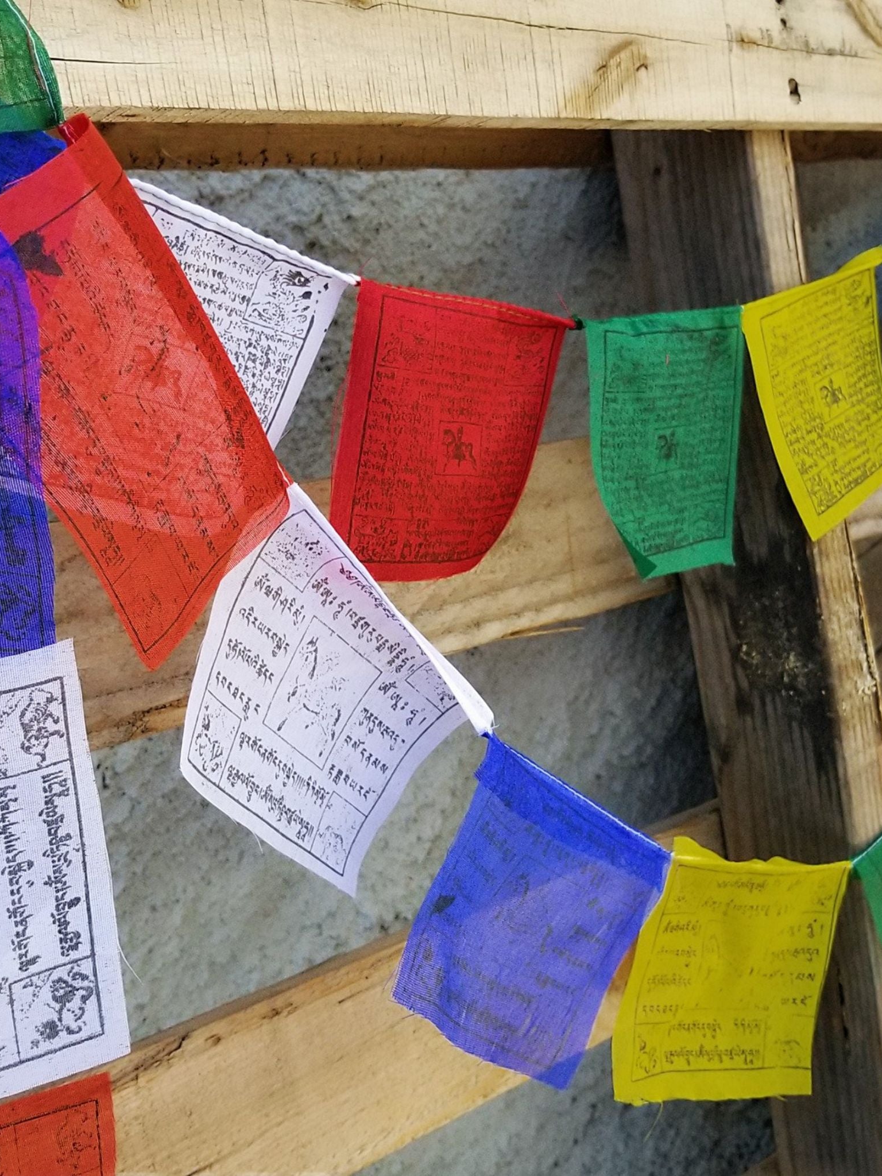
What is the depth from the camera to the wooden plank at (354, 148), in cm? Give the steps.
Opposite edges: (110, 145), (610, 145)
Physical size across the line of sight ≈ 39.2 cm
Apparent size = 610 − 110 = 500 px
Focal length ≈ 1130 px
Distance from the camera = focal length × physical size ÷ apparent size = 1130 × 39.2 ÷ 500 = 88.6 cm
